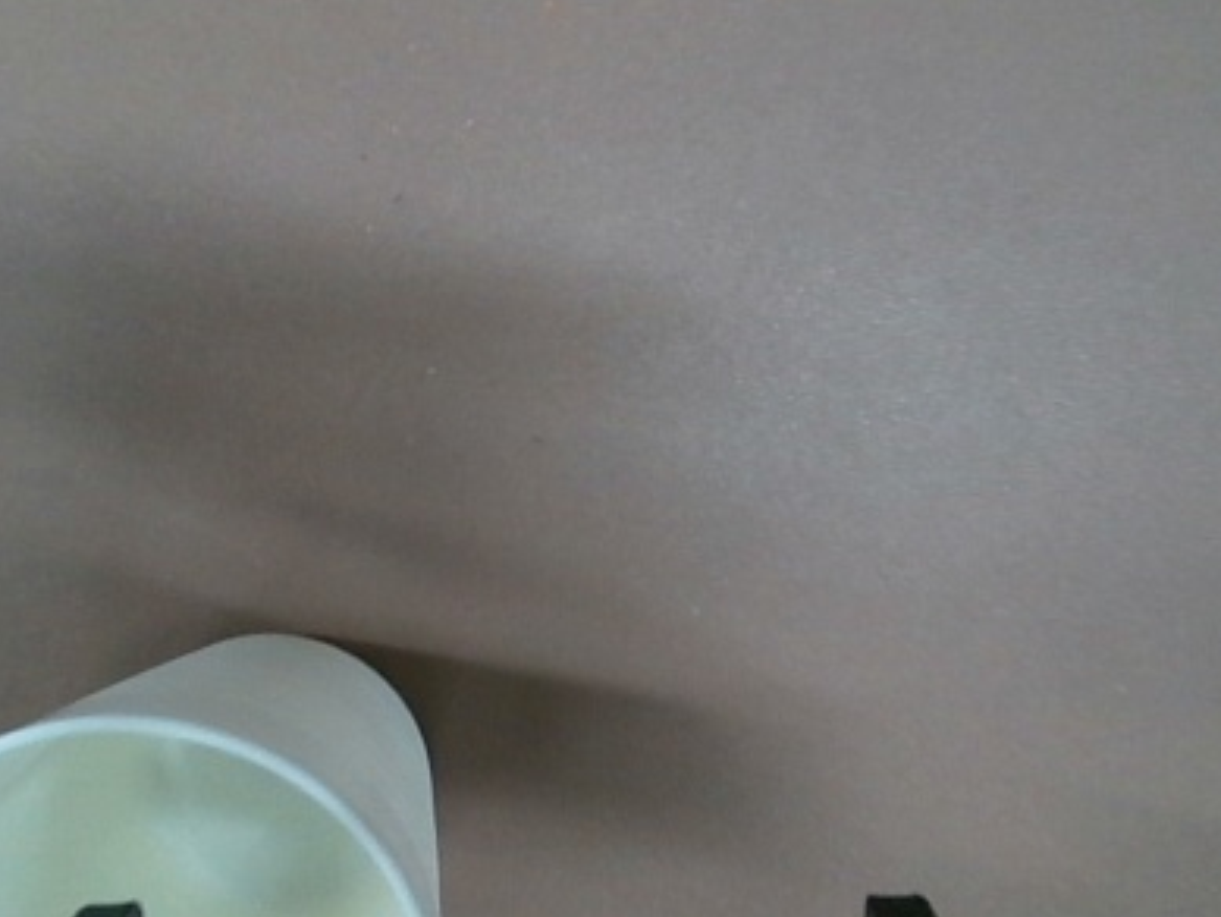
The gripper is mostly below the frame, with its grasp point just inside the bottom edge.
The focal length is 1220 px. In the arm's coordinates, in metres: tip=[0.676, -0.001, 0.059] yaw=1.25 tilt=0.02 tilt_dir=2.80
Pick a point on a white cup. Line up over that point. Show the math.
White cup: pixel (240, 789)
Going straight down, the gripper lands at: (523, 764)
Error right in the image: about -0.052 m
Error up in the image: about -0.004 m
Image right, in the arm's axes = (cos(yaw), sin(yaw)) = (cos(1.25), sin(1.25)) = (0.315, 0.949)
Image up, in the arm's axes = (-sin(yaw), cos(yaw)) = (-0.949, 0.315)
Move = error right * image right + error up * image up = -0.052 * (0.315, 0.949) + (-0.004) * (-0.949, 0.315) = (-0.013, -0.051) m
New position = tip + move = (0.676, -0.001) + (-0.013, -0.051) = (0.663, -0.052) m
Distance to move = sqrt((-0.013)^2 + (-0.051)^2) = 0.053 m
Lined up before the move (within 0.02 m)? 0.053 >= 0.02, so no
